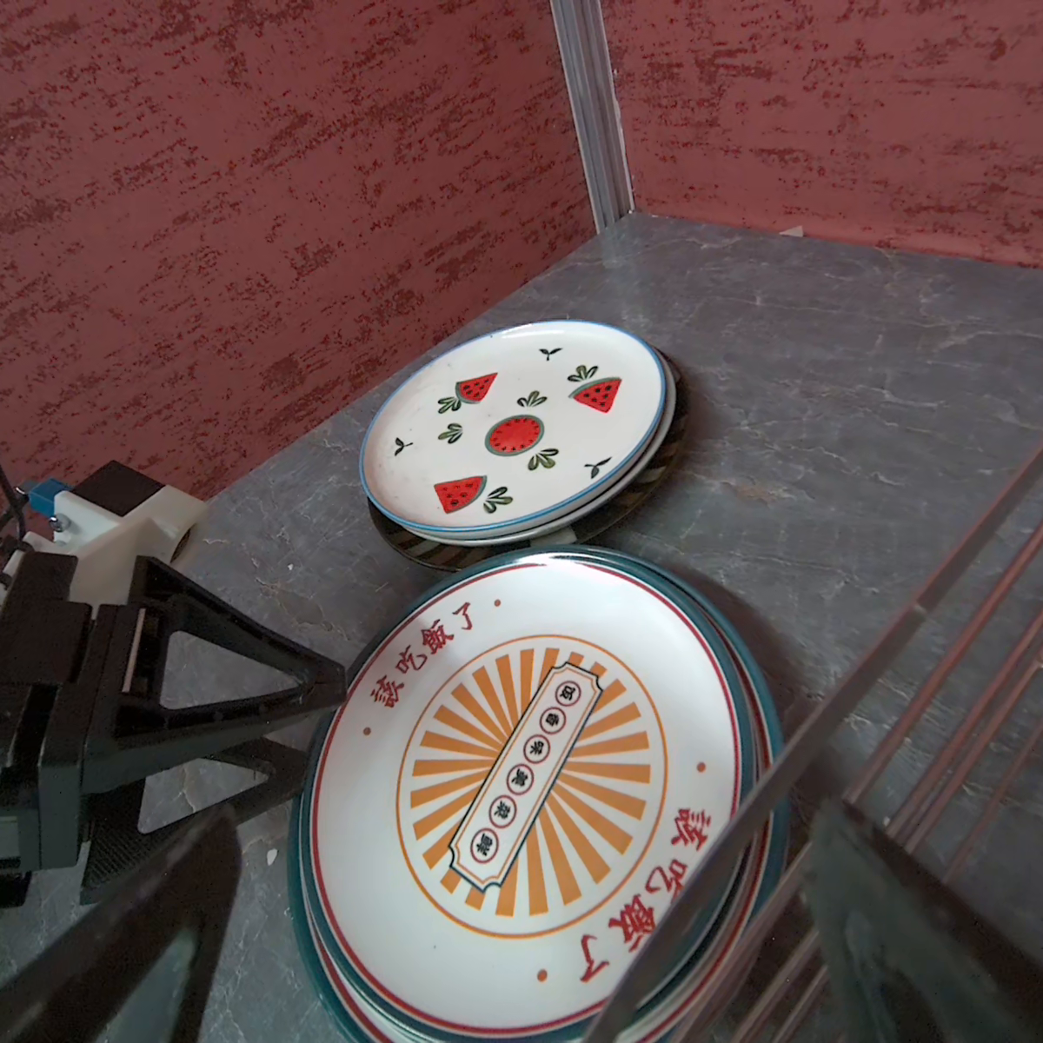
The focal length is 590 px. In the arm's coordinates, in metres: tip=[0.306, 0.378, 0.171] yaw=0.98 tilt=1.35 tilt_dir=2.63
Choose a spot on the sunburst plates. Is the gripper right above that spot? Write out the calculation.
Sunburst plates: pixel (531, 787)
Where the gripper would land: (642, 1020)
Offset right in the image ≈ -0.032 m
Offset up in the image ≈ 0.070 m
Image right, in the arm's axes = (cos(yaw), sin(yaw)) = (cos(0.98), sin(0.98)) = (0.557, 0.830)
Image up, in the arm's axes = (-sin(yaw), cos(yaw)) = (-0.830, 0.557)
Move = offset right × image right + offset up × image up = -0.032 × (0.557, 0.830) + 0.070 × (-0.830, 0.557) = (-0.076, 0.012) m
Goal = tip + move = (0.306, 0.378) + (-0.076, 0.012) = (0.230, 0.390) m
Length of the move = √((-0.076)² + 0.012²) = 0.077 m
Lined up (within 0.02 m)? 0.077 ≥ 0.02, so no
